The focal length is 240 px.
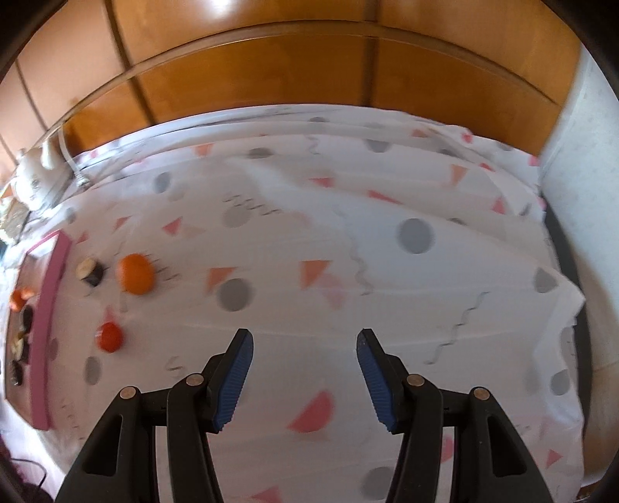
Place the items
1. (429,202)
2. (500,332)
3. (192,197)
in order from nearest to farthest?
(500,332), (429,202), (192,197)

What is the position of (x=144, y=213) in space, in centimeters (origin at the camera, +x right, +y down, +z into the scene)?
(-20.8, -7.4, 25.2)

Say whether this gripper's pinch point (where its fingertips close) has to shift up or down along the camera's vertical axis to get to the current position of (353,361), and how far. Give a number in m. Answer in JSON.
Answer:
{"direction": "down", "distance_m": 0.032}

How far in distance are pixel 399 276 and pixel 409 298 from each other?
2.1 cm

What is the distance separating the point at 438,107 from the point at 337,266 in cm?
31.9

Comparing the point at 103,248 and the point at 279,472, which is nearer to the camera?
the point at 279,472

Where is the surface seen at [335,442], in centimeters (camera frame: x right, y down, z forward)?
(2.3, 12.5, 13.8)

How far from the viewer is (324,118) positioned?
298 mm

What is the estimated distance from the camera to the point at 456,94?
0.767ft

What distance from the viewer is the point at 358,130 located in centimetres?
28.7

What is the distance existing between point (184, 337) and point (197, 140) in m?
0.288

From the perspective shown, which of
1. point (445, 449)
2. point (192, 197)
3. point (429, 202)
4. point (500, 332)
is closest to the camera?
point (445, 449)

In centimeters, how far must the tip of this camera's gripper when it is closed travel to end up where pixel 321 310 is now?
6.0

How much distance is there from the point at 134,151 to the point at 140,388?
400mm

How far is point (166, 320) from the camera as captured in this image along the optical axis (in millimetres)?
188

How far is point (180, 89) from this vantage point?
0.269 metres

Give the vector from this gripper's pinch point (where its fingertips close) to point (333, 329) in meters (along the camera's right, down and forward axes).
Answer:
(0.021, 0.009, 0.051)

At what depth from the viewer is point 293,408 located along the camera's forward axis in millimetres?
153

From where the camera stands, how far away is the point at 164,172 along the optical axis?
266 millimetres

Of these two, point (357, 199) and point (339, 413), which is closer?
point (339, 413)

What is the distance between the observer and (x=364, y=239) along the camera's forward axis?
0.682 ft

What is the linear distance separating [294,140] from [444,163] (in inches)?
7.00

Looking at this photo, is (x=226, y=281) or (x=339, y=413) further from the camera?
(x=226, y=281)

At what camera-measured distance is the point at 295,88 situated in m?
0.280

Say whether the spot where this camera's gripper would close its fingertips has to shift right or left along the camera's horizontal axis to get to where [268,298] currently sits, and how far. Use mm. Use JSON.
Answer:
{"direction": "left", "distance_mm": 31}

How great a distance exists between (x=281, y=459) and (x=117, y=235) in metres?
0.311

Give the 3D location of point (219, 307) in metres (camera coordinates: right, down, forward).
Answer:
(-0.072, 0.032, 0.193)
